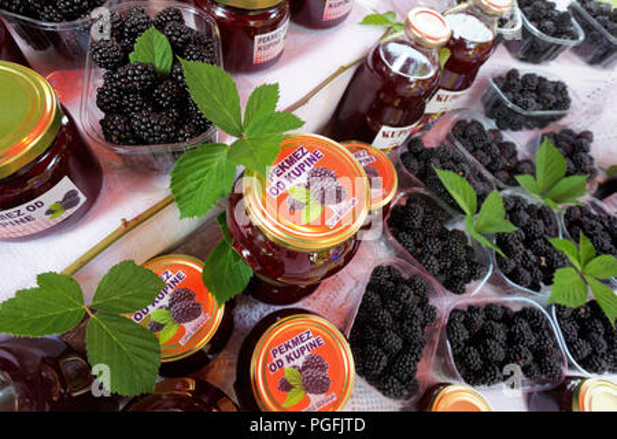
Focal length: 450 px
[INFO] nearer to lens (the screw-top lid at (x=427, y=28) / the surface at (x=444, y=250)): The screw-top lid at (x=427, y=28).
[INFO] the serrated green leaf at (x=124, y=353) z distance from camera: 26.3 cm.
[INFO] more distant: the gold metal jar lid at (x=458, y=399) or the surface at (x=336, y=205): The gold metal jar lid at (x=458, y=399).
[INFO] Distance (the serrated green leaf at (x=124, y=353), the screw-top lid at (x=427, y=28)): 33.8 cm.
